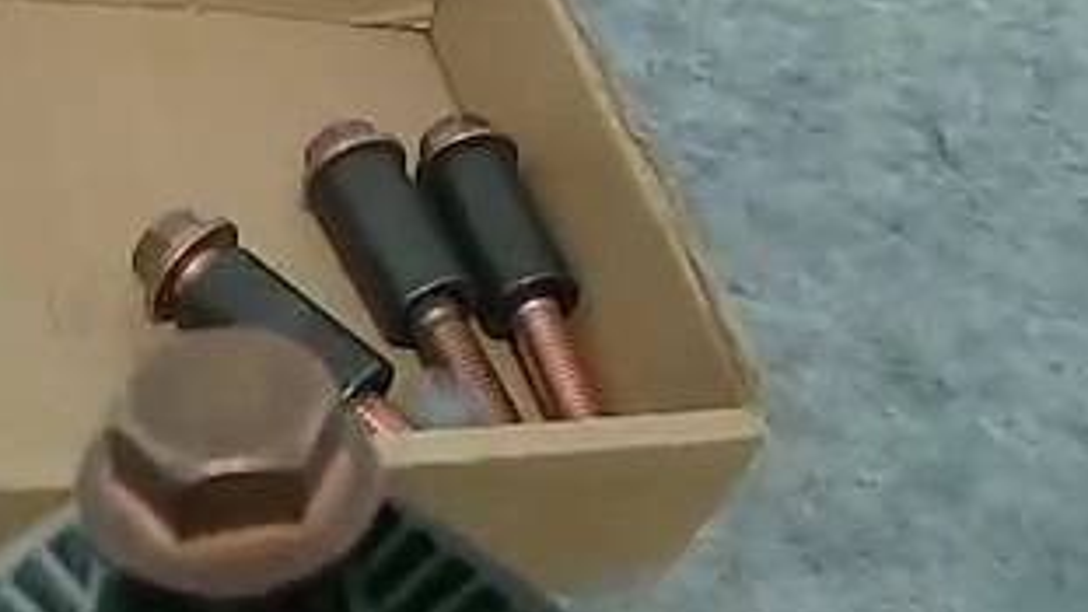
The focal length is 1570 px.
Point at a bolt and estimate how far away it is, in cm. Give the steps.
Position in the image: (225, 484)
Edge pixels: (118, 405), (355, 540)
Apparent size = sqrt((355 - 118)**2 + (540 - 405)**2) = 273 px
Actual size ~ 2.0 cm
Depth = focal length * actual size / apparent size = 1570 * 2.0 / 273 = 11.5 cm
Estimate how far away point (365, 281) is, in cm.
30.4
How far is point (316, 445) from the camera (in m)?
0.113
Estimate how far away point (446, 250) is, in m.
0.303
